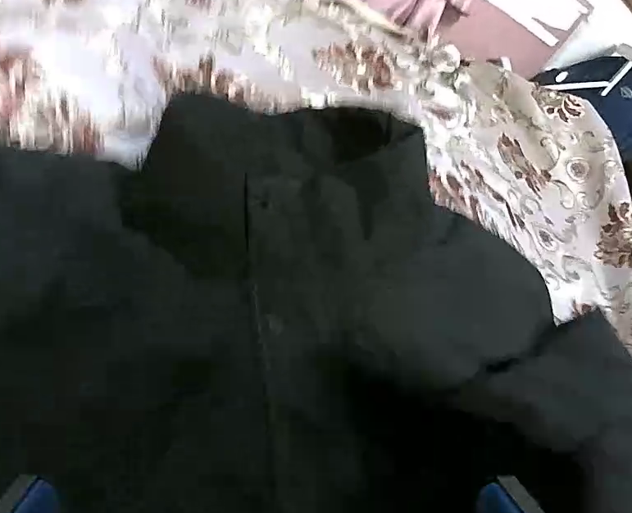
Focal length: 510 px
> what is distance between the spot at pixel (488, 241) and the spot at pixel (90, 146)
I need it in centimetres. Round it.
33 centimetres or so.
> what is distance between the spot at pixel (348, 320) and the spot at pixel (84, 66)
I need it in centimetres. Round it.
32 centimetres or so.
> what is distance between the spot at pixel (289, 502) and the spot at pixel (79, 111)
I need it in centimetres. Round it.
32 centimetres or so.
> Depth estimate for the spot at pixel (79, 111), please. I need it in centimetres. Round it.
Estimated at 36 centimetres.
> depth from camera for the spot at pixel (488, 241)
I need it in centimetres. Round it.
Roughly 43 centimetres.
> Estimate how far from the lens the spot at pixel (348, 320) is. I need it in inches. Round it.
Looks like 13 inches.
